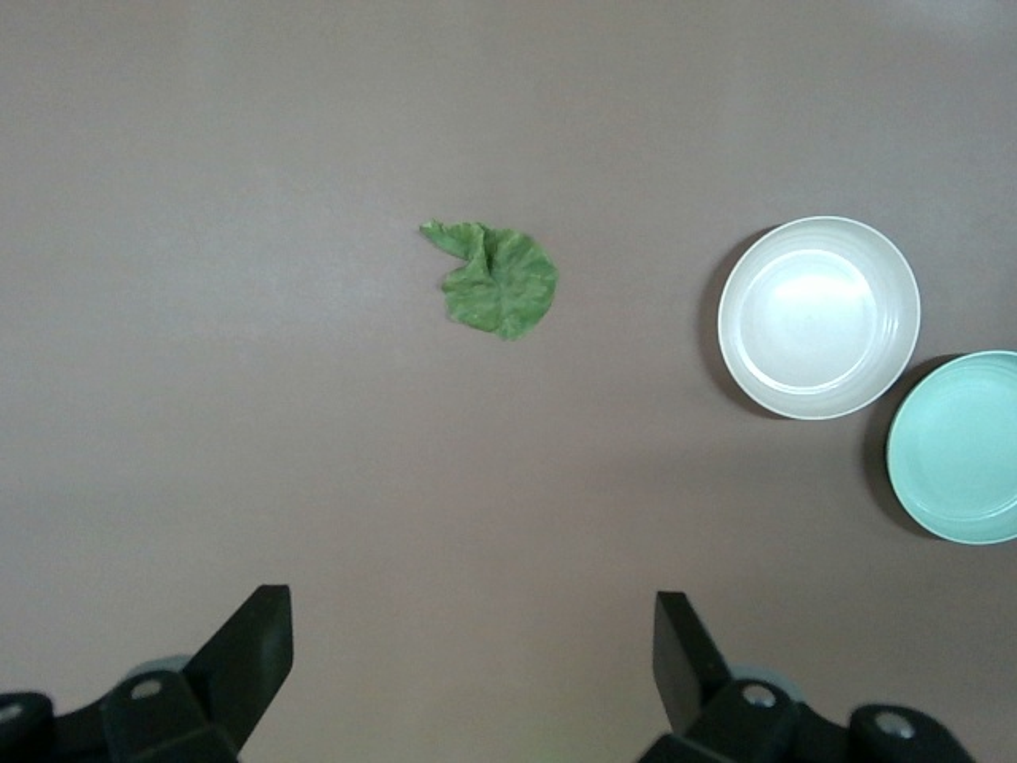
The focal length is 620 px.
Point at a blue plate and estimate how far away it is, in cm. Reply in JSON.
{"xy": [951, 449], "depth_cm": 63.0}
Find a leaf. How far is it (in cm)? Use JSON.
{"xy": [499, 293], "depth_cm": 61.8}
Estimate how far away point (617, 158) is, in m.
0.604
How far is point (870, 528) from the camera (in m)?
0.646
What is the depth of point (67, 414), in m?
0.637
